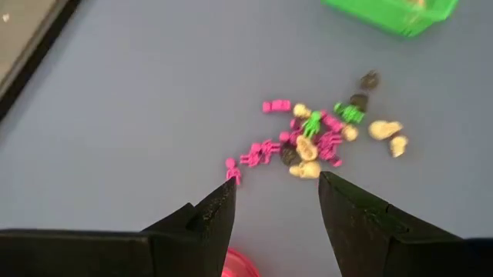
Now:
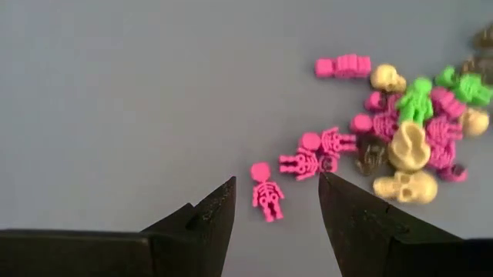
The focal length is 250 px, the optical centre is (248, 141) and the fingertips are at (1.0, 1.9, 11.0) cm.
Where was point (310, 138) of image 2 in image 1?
[256, 146]
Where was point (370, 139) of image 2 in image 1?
[287, 145]
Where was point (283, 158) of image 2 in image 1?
[242, 156]
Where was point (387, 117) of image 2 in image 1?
[298, 133]
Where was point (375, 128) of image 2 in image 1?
[291, 139]
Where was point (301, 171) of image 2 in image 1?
[250, 162]
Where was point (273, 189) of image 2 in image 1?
[236, 171]
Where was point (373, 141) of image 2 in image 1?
[288, 146]
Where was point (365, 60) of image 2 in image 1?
[286, 102]
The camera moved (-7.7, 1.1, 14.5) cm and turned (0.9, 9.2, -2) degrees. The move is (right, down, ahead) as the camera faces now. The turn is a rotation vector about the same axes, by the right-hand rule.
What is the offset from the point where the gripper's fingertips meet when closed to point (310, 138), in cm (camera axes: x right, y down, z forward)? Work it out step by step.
Same point in image 1: (256, 146)
Lens distortion: small
With the camera's turn undone = (256, 146) rotated by (-0.9, -9.2, 2) degrees = (215, 150)
Parallax in x = 215 - 310 = -95 px
Pixels from centre = 215 - 248 = -33 px
Depth = (focal length · move right - pixels from centre · move ahead) / parallax = (250 · (-7.7) - (-33) · 14.5) / (-95) = (-1925 - (-478.5)) / (-95) = -1446.5 / (-95) = 15.2 cm
Right of the camera = (x - centre x) · depth / focal length = (310 - 248) · 15.2 / 250 = 3.8 cm
Down from the camera = (y - centre y) · depth / focal length = (138 - 141) · 15.2 / 250 = -0.2 cm
Offset = (right, down, depth) - fingertips = (3.8, -0.2, 15.2) - (1.0, 1.9, 11.0) = (2.8, -2.1, 4.2) cm
If I closed now, would that point be between the fingertips? no
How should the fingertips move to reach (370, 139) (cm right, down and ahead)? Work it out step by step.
Same point in image 1: (287, 145)
Lens distortion: small
With the camera's turn undone = (287, 145) rotated by (-0.9, -9.2, 2) degrees = (246, 150)
Parallax in x = 246 - 370 = -124 px
Pixels from centre = 246 - 248 = -2 px
Depth = (focal length · move right - pixels from centre · move ahead) / parallax = (250 · (-7.7) - (-2) · 14.5) / (-124) = (-1925 - (-29)) / (-124) = -1896 / (-124) = 15.3 cm
Right of the camera = (x - centre x) · depth / focal length = (370 - 248) · 15.3 / 250 = 7.5 cm
Down from the camera = (y - centre y) · depth / focal length = (139 - 141) · 15.3 / 250 = -0.1 cm
Offset = (right, down, depth) - fingertips = (7.5, -0.1, 15.3) - (1.0, 1.9, 11.0) = (6.5, -2.0, 4.3) cm
If I closed now, would that point be between the fingertips? no
